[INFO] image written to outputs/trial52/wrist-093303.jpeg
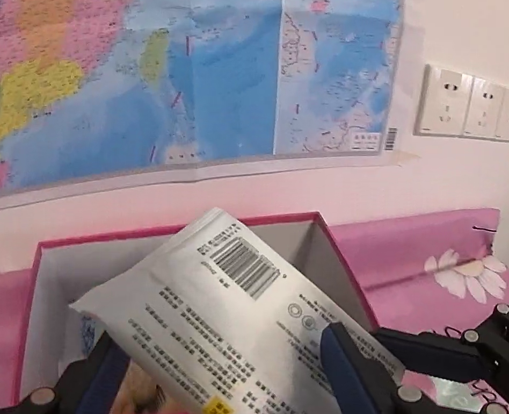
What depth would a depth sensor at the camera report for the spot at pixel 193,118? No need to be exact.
28 cm

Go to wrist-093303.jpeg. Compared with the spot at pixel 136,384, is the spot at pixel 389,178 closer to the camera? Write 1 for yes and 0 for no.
0

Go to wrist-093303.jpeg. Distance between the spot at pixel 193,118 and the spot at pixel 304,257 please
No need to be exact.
20 cm

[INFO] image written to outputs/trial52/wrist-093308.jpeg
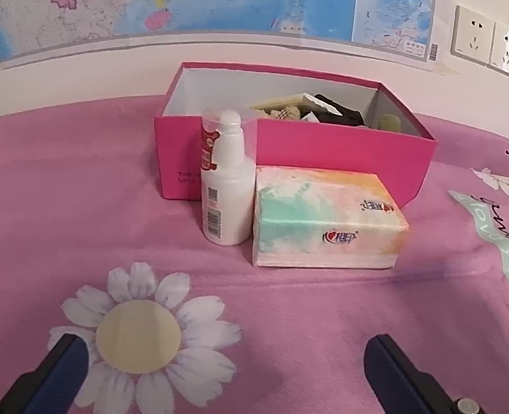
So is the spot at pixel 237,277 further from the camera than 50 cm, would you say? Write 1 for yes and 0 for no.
0

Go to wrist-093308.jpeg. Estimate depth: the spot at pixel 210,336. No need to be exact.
22 cm

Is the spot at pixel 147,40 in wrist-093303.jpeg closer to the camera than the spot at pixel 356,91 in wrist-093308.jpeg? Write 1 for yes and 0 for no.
1

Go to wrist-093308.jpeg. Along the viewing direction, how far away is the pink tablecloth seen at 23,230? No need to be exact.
29 cm

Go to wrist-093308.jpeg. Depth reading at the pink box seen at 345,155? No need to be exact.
31 cm

